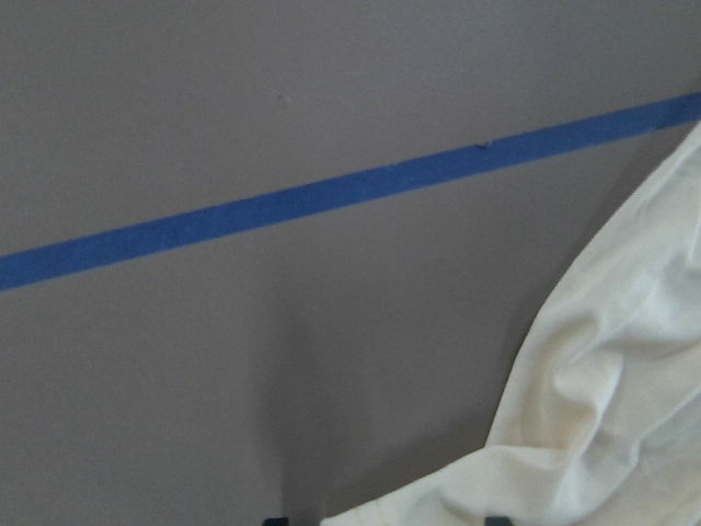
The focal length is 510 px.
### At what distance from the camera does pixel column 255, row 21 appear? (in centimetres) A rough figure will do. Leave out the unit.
16

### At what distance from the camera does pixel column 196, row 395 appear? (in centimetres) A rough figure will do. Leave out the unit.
15

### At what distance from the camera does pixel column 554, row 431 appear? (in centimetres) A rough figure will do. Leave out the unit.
16

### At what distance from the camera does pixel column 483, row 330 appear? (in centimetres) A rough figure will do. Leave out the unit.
16

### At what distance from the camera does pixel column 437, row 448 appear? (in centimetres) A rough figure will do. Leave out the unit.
16

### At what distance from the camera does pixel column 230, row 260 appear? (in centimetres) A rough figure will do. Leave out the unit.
15

